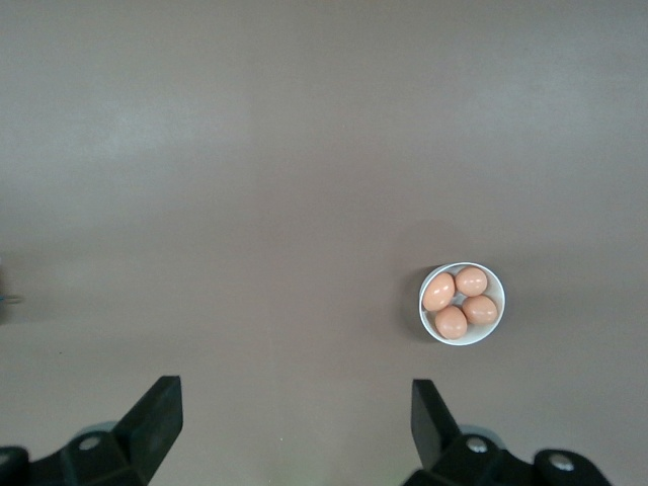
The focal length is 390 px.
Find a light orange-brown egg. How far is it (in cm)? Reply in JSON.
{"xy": [480, 309], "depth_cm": 53.6}
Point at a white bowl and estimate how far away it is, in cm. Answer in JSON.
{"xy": [476, 333], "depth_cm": 54.6}
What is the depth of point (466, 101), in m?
0.535
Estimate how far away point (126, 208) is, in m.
0.551
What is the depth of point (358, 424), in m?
0.615
